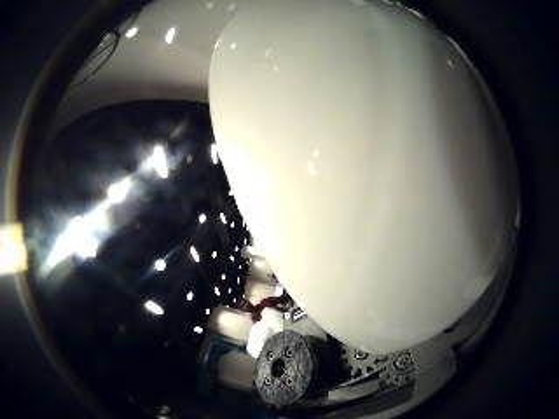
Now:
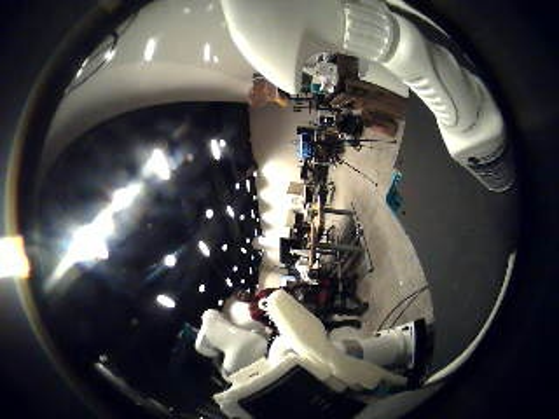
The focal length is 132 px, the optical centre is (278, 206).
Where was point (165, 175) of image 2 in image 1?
[164, 175]
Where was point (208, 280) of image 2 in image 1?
[196, 287]
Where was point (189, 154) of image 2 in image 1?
[189, 155]
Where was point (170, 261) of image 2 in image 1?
[159, 265]
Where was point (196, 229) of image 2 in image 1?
[189, 233]
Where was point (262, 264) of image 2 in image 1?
[249, 274]
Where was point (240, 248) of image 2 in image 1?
[229, 256]
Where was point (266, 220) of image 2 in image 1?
[256, 229]
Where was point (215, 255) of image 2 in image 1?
[204, 262]
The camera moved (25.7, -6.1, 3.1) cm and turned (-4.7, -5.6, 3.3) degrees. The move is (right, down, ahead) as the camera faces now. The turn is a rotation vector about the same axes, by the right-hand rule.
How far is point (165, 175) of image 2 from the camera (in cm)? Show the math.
In image 1: (164, 175)
Lens distortion: too large to triangulate
Depth ≈ 216.0 cm
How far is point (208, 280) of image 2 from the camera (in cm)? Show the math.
In image 1: (196, 287)
Lens distortion: too large to triangulate
Depth ≈ 411.0 cm
